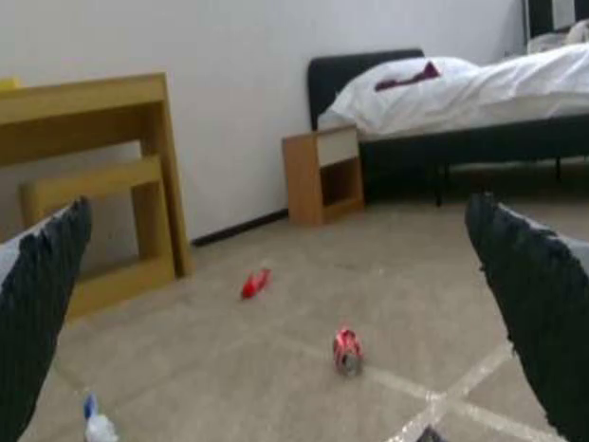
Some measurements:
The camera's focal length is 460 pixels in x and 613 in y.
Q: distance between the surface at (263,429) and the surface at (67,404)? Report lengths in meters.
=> 0.62 metres.
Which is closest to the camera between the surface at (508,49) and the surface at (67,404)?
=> The surface at (67,404).
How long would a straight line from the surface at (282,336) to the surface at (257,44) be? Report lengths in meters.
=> 2.09 metres.
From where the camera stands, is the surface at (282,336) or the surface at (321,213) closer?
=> The surface at (282,336).
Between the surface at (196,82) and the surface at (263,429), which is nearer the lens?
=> The surface at (263,429).
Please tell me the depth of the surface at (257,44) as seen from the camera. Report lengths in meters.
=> 3.19 metres.
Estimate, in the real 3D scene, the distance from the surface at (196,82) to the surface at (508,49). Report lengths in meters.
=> 3.87 metres.
